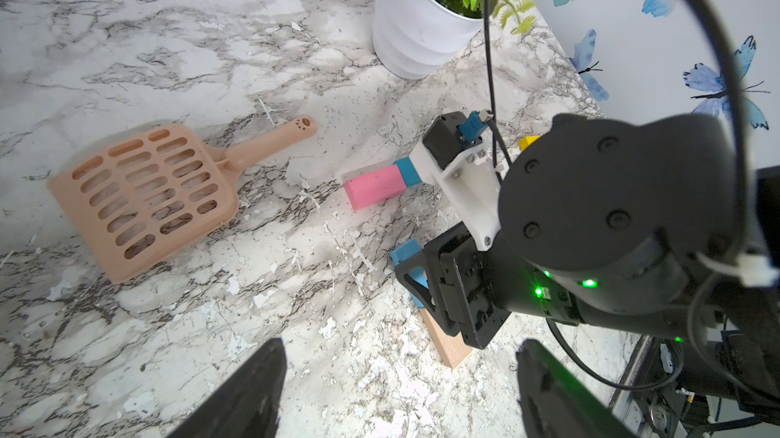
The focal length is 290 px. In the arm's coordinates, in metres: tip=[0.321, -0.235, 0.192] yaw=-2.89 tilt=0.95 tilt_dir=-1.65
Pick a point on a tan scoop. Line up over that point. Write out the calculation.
Tan scoop: at (149, 194)
Going straight down, the gripper lands at: (312, 332)
Offset right in the picture: about -0.131 m
Offset up in the picture: about 0.089 m
Picture right, in the arm's axes = (cos(yaw), sin(yaw)) = (cos(-2.89), sin(-2.89)) = (-0.969, -0.249)
Picture up, in the arm's axes = (-sin(yaw), cos(yaw)) = (0.249, -0.969)
Move = offset right * picture right + offset up * picture up = -0.131 * (-0.969, -0.249) + 0.089 * (0.249, -0.969) = (0.149, -0.054) m
Goal = tip + move = (0.321, -0.235) + (0.149, -0.054) = (0.470, -0.289) m
Distance to move = sqrt(0.149^2 + (-0.054)^2) = 0.158 m
Already lined up (within 0.02 m)? 0.158 >= 0.02, so no
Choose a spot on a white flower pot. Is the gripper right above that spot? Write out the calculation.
White flower pot: at (420, 34)
Going straight down, the gripper lands at: (312, 332)
Offset right in the picture: about 0.065 m
Offset up in the picture: about 0.267 m
Picture right, in the arm's axes = (cos(yaw), sin(yaw)) = (cos(-2.89), sin(-2.89)) = (-0.969, -0.249)
Picture up, in the arm's axes = (-sin(yaw), cos(yaw)) = (0.249, -0.969)
Move = offset right * picture right + offset up * picture up = 0.065 * (-0.969, -0.249) + 0.267 * (0.249, -0.969) = (0.003, -0.275) m
Goal = tip + move = (0.321, -0.235) + (0.003, -0.275) = (0.324, -0.510) m
Distance to move = sqrt(0.003^2 + (-0.275)^2) = 0.275 m
Lined up (within 0.02 m)? 0.275 >= 0.02, so no
